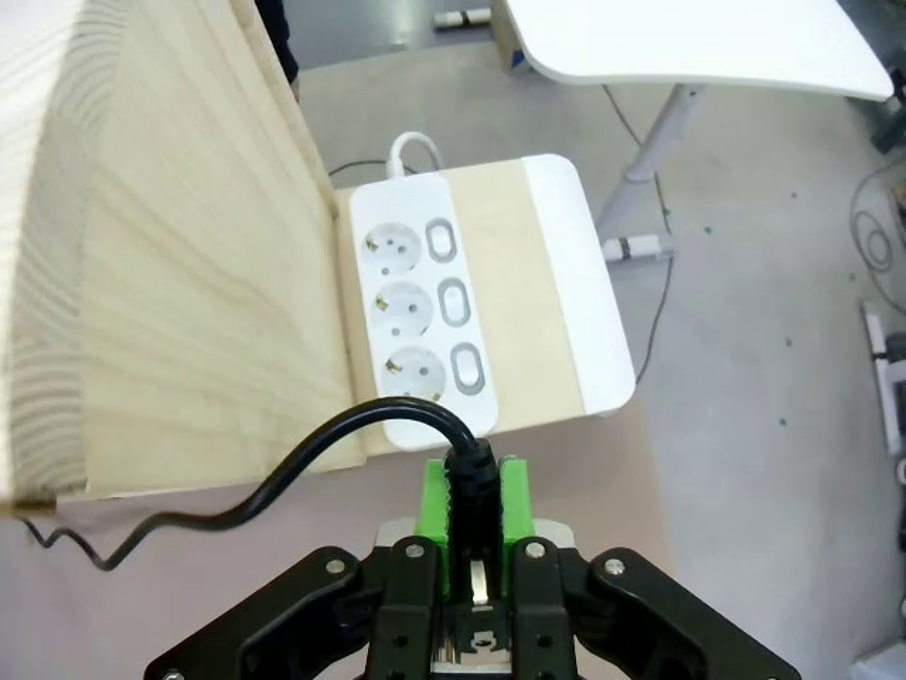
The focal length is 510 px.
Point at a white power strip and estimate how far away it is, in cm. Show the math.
Position in the image: (429, 354)
Opposite edges: (365, 322), (474, 299)
Size in the image = √((474 - 365)² + (322 - 299)²) = 111 px
Physical size ≈ 6.8 cm
Distance = focal length · physical size / size in the image = 510 · 6.8 / 111 = 31.2 cm
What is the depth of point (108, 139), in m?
0.081
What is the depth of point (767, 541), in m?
1.207
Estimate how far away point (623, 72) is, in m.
0.469
